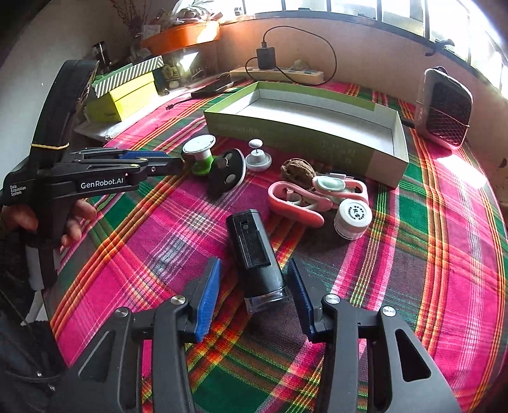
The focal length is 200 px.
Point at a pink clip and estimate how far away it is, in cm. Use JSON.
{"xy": [307, 215], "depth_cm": 13.4}
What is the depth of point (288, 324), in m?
0.103
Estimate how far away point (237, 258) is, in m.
0.115
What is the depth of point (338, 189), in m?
0.136
